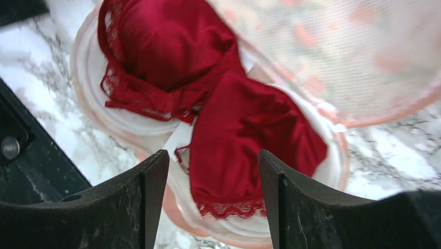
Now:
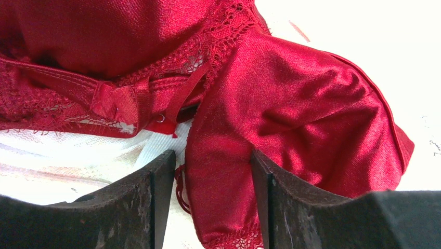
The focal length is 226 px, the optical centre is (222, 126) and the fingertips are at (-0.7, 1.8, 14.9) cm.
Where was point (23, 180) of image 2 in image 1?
[113, 139]
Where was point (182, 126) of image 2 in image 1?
[194, 119]
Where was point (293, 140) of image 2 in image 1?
[257, 137]
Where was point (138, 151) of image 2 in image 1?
[170, 133]
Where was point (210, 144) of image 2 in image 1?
[207, 134]
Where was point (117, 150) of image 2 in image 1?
[159, 130]
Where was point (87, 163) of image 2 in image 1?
[143, 136]
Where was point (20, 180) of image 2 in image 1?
[111, 139]
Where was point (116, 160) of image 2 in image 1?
[157, 136]
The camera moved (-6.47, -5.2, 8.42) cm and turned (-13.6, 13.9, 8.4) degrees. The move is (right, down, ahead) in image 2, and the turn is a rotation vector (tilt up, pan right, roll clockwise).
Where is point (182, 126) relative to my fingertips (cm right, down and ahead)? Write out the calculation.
In image 1: (194, 119)
Lens distortion: small
With the camera's turn undone = (194, 119) rotated by (13.6, -13.9, -8.4) degrees = (128, 71)
Parallax in y = 71 − 126 = -55 px
Pixels from centre = 71 − 126 = -55 px
Depth = (focal length × move down − pixels from centre × move ahead) ÷ parallax = (226 × (-5.2) − (-55) × 8.42) ÷ (-55) = (-1175.2 − (-463.1)) ÷ (-55) = -712.1 ÷ (-55) = 12.9 cm
Right of the camera = (x − centre x) × depth ÷ focal length = (182 − 222) × 12.9 ÷ 226 = -2.3 cm
Down from the camera = (y − centre y) × depth ÷ focal length = (126 − 126) × 12.9 ÷ 226 = 0.0 cm
Offset = (right, down, depth) − fingertips = (-2.3, 0.0, 12.9) − (-0.7, 1.8, 14.9) = (-1.6, -1.8, -2.0) cm
Between the fingers? no
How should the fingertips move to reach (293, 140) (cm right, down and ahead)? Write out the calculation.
In image 1: (257, 137)
Lens distortion: small
With the camera's turn undone = (257, 137) rotated by (13.6, -13.9, -8.4) degrees = (199, 82)
Parallax in x = 199 − 293 = -94 px
Pixels from centre = 199 − 222 = -23 px
Depth = (focal length × move right − pixels from centre × move ahead) ÷ parallax = (226 × (-6.47) − (-23) × 8.42) ÷ (-94) = (-1462.22 − (-193.66)) ÷ (-94) = -1268.56 ÷ (-94) = 13.5 cm
Right of the camera = (x − centre x) × depth ÷ focal length = (293 − 222) × 13.5 ÷ 226 = 4.2 cm
Down from the camera = (y − centre y) × depth ÷ focal length = (140 − 126) × 13.5 ÷ 226 = 0.8 cm
Offset = (right, down, depth) − fingertips = (4.2, 0.8, 13.5) − (-0.7, 1.8, 14.9) = (4.9, -1.0, -1.4) cm
Between the fingers? maybe
